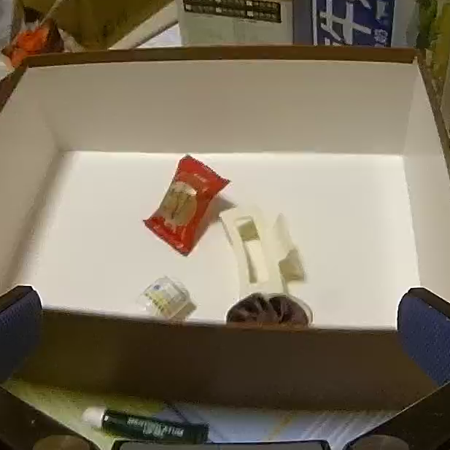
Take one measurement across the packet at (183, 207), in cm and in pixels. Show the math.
Physical span ≈ 7.0 cm
Edges: (164, 240), (207, 166)
Apparent span = sqrt((207 - 164)^2 + (240 - 166)^2) = 86 px
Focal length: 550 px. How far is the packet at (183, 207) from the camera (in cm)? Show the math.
Distance from the camera = focal length * physical span / apparent span = 550 * 7.0 / 86 = 44.8 cm
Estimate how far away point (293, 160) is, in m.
0.497
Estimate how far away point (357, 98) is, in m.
0.447
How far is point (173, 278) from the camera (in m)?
0.418
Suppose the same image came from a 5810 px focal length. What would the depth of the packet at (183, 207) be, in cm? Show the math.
Distance from the camera = focal length * physical span / apparent span = 5810 * 7.0 / 86 = 472.9 cm
